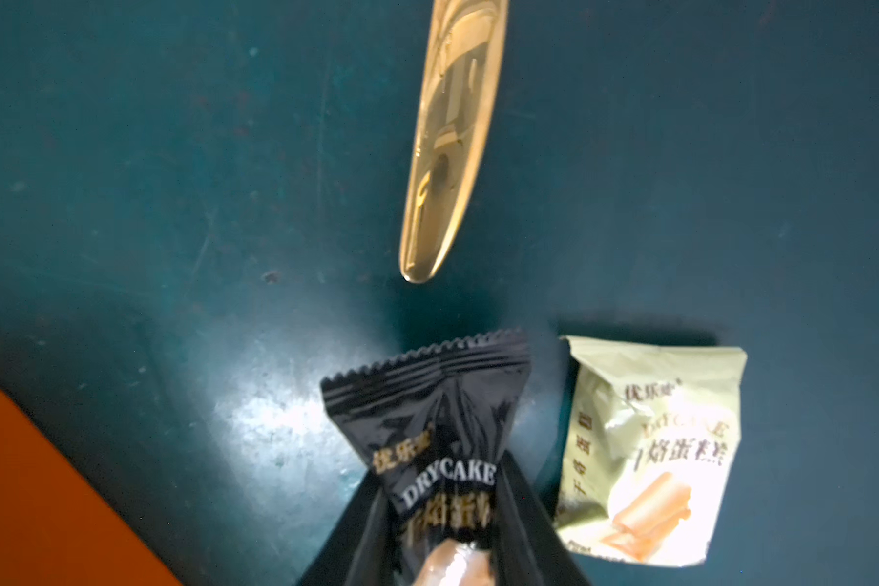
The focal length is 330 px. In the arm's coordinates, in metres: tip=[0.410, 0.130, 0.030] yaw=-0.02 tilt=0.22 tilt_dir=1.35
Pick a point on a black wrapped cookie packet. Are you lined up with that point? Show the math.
Black wrapped cookie packet: pixel (429, 421)
Spot straight below the gripper: (447, 478)
Error right in the image ≈ -0.006 m
Error up in the image ≈ 0.026 m
Image right, in the arm's axes = (cos(yaw), sin(yaw)) = (cos(-0.02), sin(-0.02)) = (1.000, -0.020)
Image up, in the arm's axes = (-sin(yaw), cos(yaw)) = (0.020, 1.000)
Move = error right × image right + error up × image up = -0.006 × (1.000, -0.020) + 0.026 × (0.020, 1.000) = (-0.005, 0.026) m
New position = tip + move = (0.410, 0.130) + (-0.005, 0.026) = (0.405, 0.156) m
Length of the move = √((-0.005)² + 0.026²) = 0.026 m
Lined up (within 0.02 m)? 0.026 ≥ 0.02, so no
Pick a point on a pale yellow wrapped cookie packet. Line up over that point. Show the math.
Pale yellow wrapped cookie packet: pixel (653, 456)
Spot straight below the gripper: (447, 478)
Error right in the image ≈ 0.060 m
Error up in the image ≈ 0.004 m
Image right, in the arm's axes = (cos(yaw), sin(yaw)) = (cos(-0.02), sin(-0.02)) = (1.000, -0.020)
Image up, in the arm's axes = (-sin(yaw), cos(yaw)) = (0.020, 1.000)
Move = error right × image right + error up × image up = 0.060 × (1.000, -0.020) + 0.004 × (0.020, 1.000) = (0.060, 0.003) m
New position = tip + move = (0.410, 0.130) + (0.060, 0.003) = (0.470, 0.133) m
Length of the move = √(0.060² + 0.003²) = 0.060 m
Lined up before the move (within 0.02 m)? 0.060 ≥ 0.02, so no
